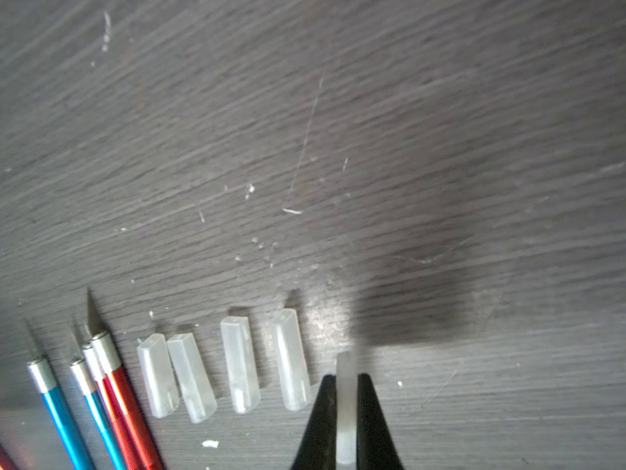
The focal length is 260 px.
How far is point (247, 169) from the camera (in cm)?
9.9
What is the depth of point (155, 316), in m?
0.136
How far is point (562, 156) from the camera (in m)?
0.076
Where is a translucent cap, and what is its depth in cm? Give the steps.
Position in the image: (161, 387)
Opposite edges: (149, 337), (168, 415)
Size in pixels = √((168 − 149)² + (415 − 337)²) = 80 px
Real size ≈ 4.4 cm
Distance = focal length × real size ÷ size in pixels = 260 × 4.4 ÷ 80 = 14.3 cm
